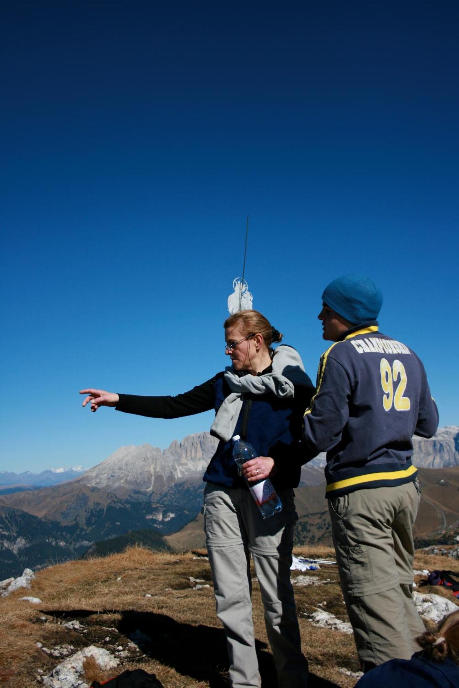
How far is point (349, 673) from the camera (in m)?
5.715
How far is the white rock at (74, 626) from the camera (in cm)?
703.9
